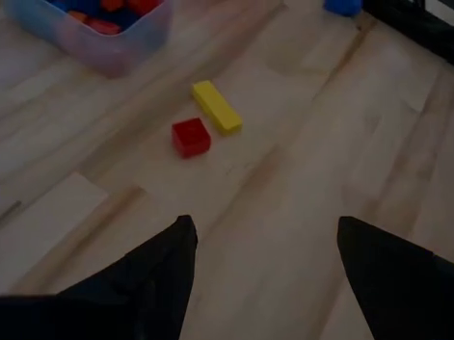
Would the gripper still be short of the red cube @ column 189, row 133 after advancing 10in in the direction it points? Nope.
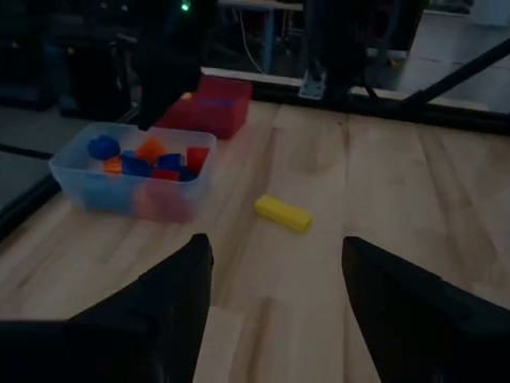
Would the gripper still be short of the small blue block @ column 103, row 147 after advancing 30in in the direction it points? Nope.
